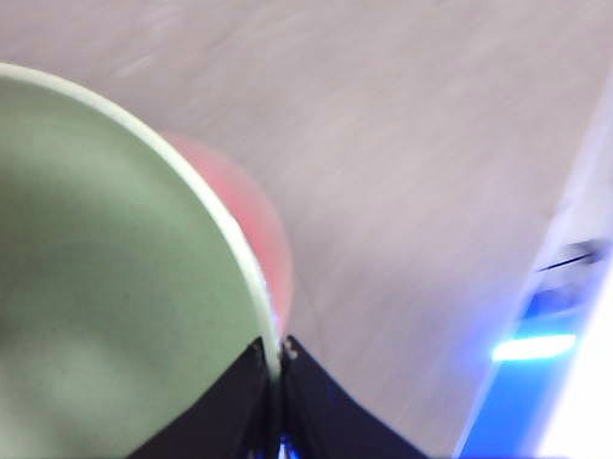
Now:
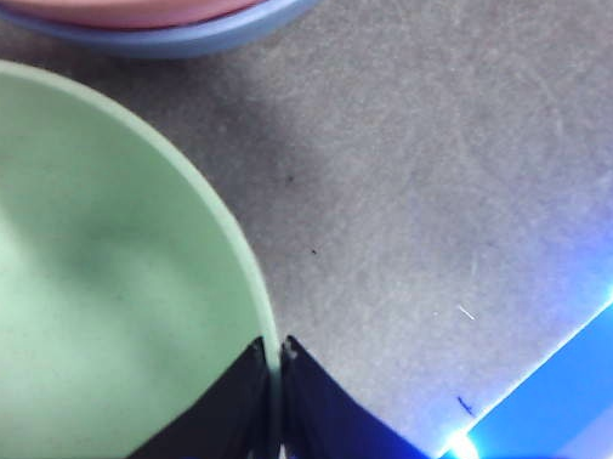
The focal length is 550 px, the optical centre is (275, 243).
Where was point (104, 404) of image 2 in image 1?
out of view
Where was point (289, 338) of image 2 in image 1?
on the gripper
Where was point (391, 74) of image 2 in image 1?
hidden
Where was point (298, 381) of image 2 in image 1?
on the gripper
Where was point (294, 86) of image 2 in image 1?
hidden
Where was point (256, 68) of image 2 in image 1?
hidden
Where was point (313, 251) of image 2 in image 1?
out of view
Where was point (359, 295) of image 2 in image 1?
out of view
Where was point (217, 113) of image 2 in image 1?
hidden
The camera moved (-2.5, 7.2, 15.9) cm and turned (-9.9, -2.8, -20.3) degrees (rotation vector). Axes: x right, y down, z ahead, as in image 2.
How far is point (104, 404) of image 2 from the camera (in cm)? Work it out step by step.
Same point in image 1: out of view, so can't triangulate
Depth by eye ≈ 17.1 cm
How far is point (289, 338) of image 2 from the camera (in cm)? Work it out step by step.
Same point in image 1: it moves with the camera, so can't triangulate
Depth by eye ≈ 12.8 cm
